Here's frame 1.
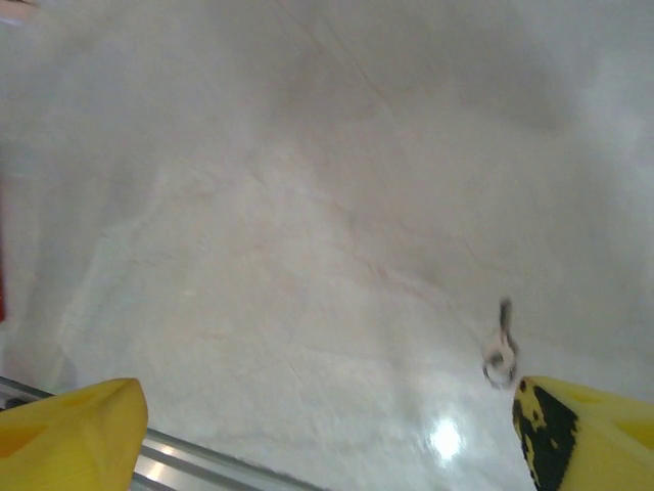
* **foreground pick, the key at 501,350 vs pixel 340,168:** the key at 501,350
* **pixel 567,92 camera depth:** 17.7 centimetres
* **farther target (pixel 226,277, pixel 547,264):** pixel 226,277
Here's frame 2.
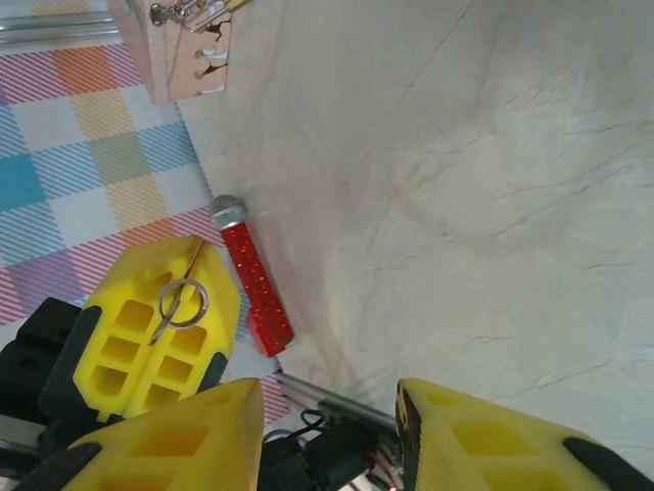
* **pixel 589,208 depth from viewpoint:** 17.3 centimetres
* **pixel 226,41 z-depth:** 42.7 centimetres
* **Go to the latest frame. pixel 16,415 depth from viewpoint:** 14.8 centimetres
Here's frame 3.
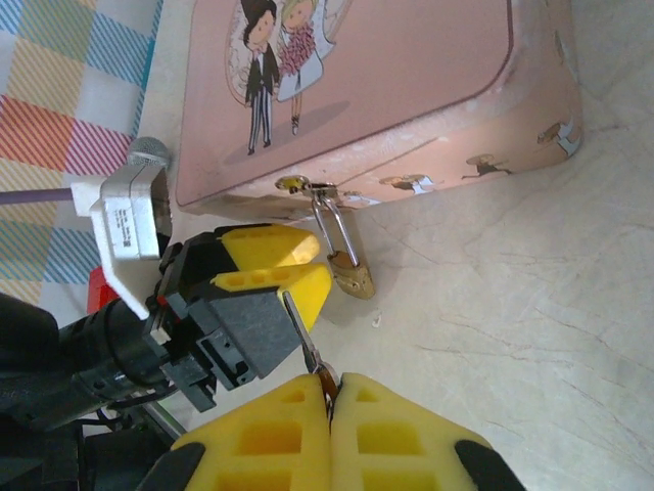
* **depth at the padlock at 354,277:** 25.3 centimetres
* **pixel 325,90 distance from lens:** 19.3 centimetres
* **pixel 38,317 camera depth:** 21.3 centimetres
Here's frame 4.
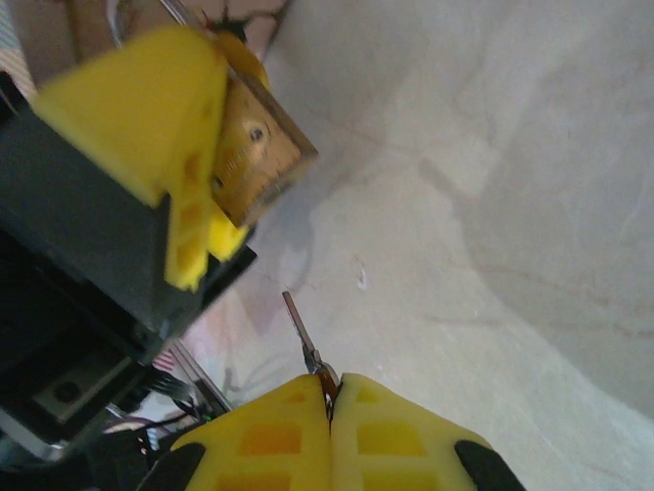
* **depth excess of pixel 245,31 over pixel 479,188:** 6.1 centimetres
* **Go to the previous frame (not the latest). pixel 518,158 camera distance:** 18.5 centimetres
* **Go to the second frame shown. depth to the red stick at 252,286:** 57.5 centimetres
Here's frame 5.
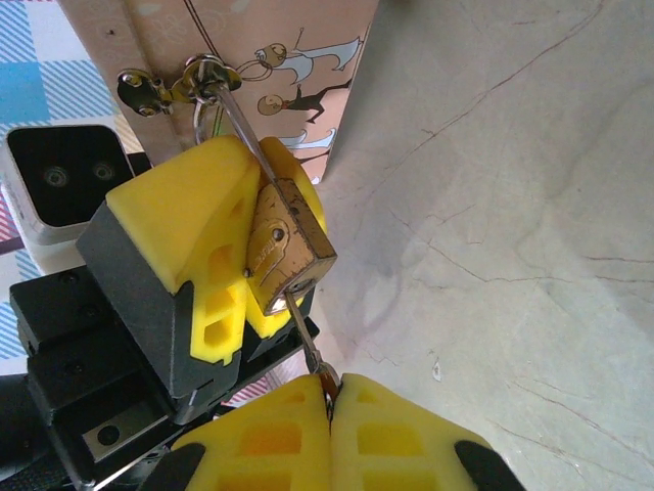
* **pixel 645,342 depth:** 8.2 centimetres
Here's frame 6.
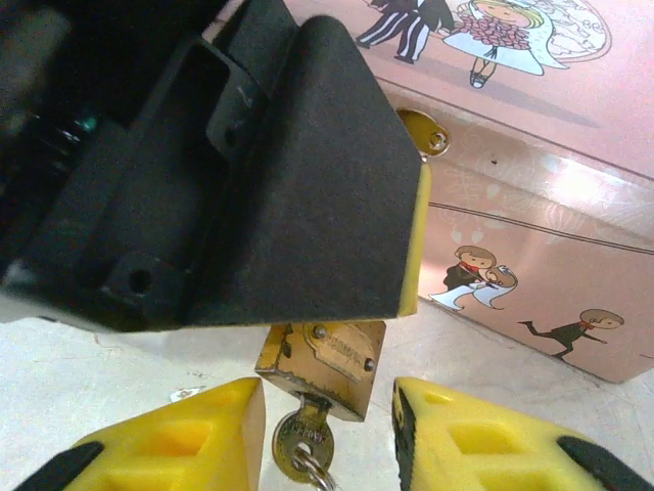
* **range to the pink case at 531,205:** 12.6 centimetres
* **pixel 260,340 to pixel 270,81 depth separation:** 9.0 centimetres
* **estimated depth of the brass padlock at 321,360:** 8.5 centimetres
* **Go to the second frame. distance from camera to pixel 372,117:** 27.5 centimetres
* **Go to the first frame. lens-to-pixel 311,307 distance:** 25.8 centimetres
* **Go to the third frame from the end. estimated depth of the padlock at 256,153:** 9.7 centimetres
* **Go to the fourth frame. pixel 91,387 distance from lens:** 11.0 centimetres
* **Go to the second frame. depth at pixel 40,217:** 67.0 centimetres
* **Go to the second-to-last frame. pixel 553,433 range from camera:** 11.0 centimetres
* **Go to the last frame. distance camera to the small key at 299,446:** 9.0 centimetres
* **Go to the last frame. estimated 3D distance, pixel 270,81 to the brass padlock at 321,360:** 5.5 centimetres
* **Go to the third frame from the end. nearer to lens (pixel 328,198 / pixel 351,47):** pixel 351,47
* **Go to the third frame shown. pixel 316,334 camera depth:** 29.3 centimetres
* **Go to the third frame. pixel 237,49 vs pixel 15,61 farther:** pixel 15,61
